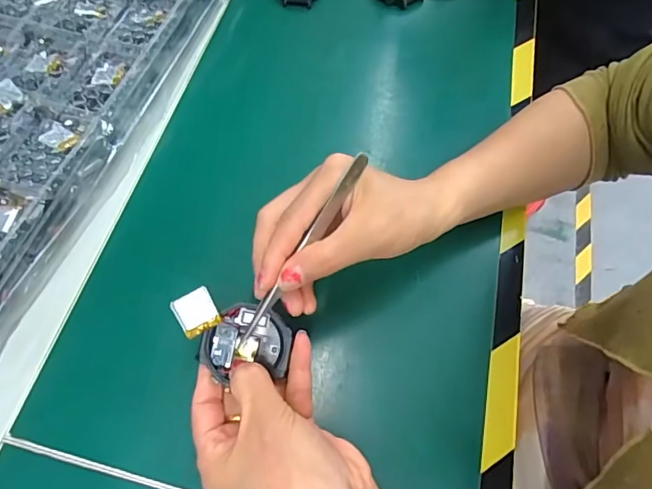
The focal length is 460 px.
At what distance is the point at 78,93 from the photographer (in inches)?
13.79

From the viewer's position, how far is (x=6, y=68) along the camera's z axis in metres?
0.366

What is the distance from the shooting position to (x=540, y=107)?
0.353 metres

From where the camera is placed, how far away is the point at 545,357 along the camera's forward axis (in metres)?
0.427

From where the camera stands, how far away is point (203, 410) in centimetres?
25.1

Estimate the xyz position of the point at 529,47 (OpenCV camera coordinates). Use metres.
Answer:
(0.197, -0.191, 0.460)

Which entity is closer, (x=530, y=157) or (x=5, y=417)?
(x=5, y=417)

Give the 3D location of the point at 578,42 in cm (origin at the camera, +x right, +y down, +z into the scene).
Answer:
(34.6, -27.8, 65.5)

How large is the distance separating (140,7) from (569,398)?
48.7 centimetres

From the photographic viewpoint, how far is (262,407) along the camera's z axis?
0.738ft

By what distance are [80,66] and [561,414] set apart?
476 mm

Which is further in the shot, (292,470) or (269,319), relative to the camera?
(269,319)

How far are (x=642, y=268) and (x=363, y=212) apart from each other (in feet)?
4.037

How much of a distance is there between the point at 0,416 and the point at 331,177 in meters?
0.251

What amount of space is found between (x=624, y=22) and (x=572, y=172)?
428 mm

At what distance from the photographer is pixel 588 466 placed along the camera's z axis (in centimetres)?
34.6

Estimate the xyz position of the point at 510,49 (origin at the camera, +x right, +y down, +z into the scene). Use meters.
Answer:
(0.177, -0.188, 0.456)

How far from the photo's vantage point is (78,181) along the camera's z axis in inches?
13.18

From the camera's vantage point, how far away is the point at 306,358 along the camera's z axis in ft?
0.854

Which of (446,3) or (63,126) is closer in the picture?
(63,126)

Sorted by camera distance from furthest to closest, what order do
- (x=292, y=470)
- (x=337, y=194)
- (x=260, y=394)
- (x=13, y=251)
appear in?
(x=13, y=251) > (x=337, y=194) > (x=260, y=394) > (x=292, y=470)

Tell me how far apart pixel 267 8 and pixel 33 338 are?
36.6 cm

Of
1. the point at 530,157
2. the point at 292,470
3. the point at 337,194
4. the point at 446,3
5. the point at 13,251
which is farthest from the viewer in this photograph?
the point at 446,3
